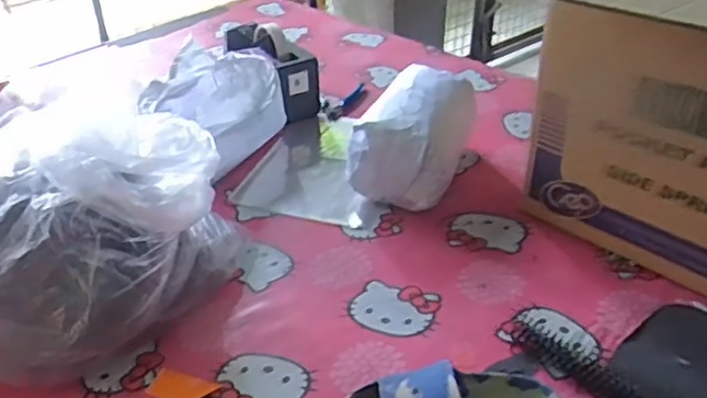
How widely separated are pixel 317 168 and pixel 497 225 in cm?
23.9

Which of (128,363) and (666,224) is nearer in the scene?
(128,363)

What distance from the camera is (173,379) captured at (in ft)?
1.940

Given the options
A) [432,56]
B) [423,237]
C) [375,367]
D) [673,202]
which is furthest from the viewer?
[432,56]

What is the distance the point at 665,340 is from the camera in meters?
0.631

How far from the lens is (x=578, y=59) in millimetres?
663

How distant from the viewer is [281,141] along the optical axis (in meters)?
0.964

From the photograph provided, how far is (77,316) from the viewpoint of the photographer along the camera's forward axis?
53.5cm

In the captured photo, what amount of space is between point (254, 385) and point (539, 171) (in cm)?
38.9

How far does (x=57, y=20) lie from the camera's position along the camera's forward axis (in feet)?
5.849

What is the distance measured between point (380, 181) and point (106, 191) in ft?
1.180

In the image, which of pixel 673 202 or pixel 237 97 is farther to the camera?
pixel 237 97

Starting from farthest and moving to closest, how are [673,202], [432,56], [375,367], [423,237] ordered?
[432,56] > [423,237] > [673,202] > [375,367]

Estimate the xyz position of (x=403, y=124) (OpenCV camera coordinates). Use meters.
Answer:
(0.054, -0.083, 0.765)

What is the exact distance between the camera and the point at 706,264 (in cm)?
66.4

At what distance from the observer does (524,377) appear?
0.569 meters

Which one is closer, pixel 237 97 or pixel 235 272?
pixel 235 272

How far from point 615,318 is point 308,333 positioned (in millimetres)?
285

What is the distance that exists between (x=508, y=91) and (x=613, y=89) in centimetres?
44.6

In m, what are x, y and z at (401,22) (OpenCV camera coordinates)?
(0.174, -0.661, 2.573)

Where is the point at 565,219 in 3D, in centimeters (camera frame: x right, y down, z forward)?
(22.7, 2.2, 76.4)

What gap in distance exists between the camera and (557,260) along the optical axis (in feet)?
2.356

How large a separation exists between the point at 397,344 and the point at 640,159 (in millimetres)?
288
